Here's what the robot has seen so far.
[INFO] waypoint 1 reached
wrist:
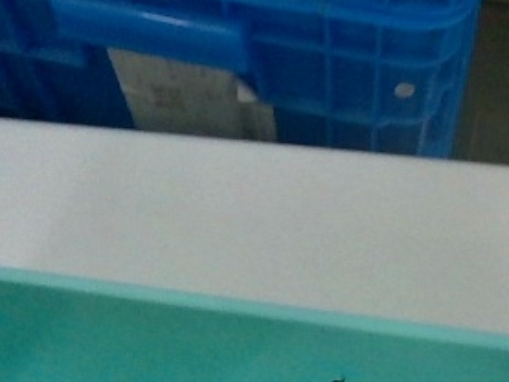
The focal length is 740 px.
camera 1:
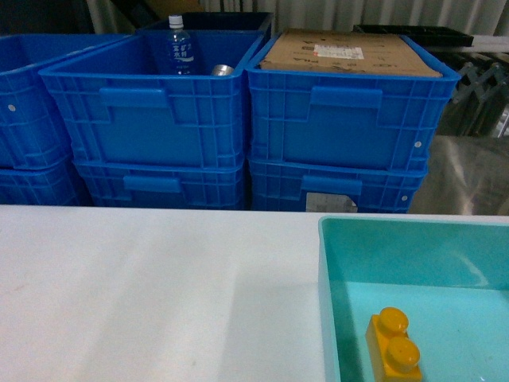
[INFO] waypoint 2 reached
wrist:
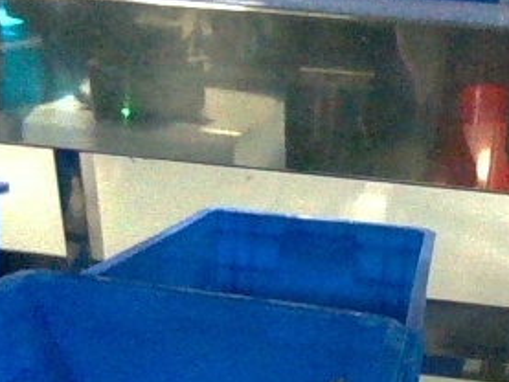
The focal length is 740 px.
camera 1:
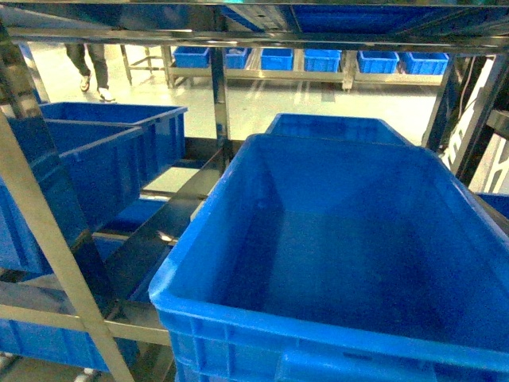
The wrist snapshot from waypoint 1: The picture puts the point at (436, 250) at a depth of 12.9 inches.
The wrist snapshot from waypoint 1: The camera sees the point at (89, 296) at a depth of 8.1 inches.
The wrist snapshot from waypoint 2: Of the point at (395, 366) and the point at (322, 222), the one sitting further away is the point at (322, 222).
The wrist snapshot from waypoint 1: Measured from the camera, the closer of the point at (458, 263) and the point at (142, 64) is the point at (458, 263).
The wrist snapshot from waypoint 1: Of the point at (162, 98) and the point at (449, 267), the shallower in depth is the point at (449, 267).
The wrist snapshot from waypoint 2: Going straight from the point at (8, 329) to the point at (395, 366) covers 12.1 inches.
